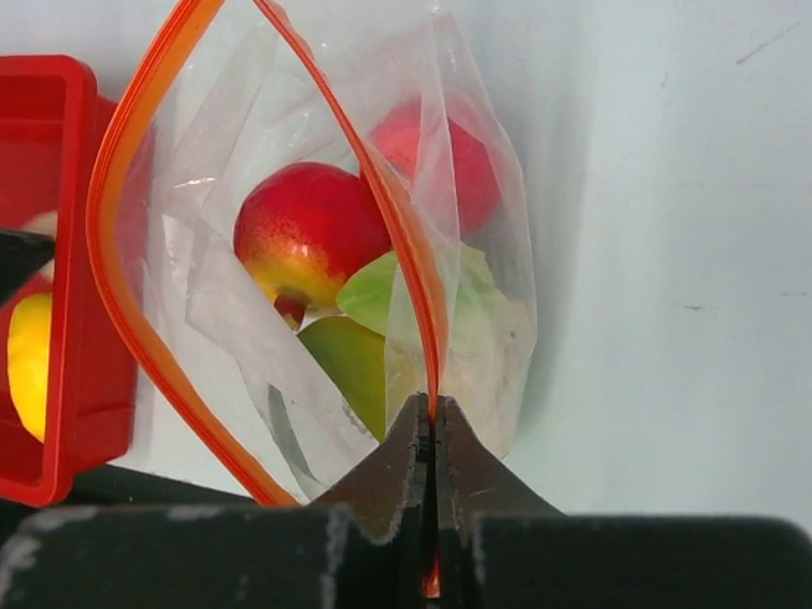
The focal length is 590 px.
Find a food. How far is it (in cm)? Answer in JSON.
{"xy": [30, 322], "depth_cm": 40.5}
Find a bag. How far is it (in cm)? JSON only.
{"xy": [311, 134], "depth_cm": 38.4}
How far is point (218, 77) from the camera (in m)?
0.406
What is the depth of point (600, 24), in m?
0.341
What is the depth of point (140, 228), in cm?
42.9
